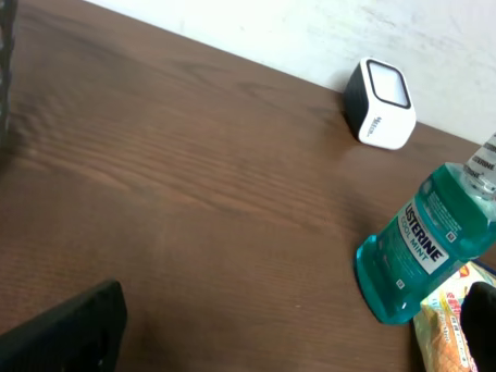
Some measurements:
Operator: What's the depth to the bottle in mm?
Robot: Judging by eye, the bottle is 244 mm from the camera.
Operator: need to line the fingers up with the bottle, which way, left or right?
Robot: To line up with the bottle, the gripper must shift right.
